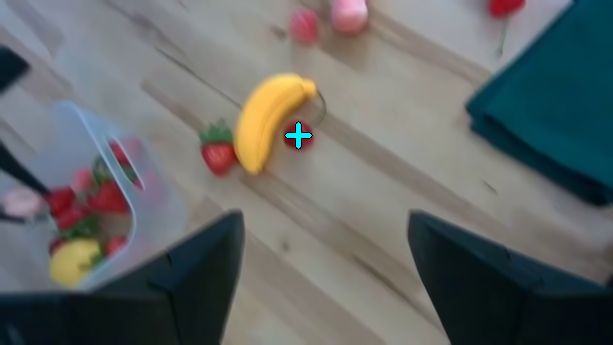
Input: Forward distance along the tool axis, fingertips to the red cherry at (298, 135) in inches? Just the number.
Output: 6.6
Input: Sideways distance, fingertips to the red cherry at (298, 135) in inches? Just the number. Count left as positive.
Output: 0.7
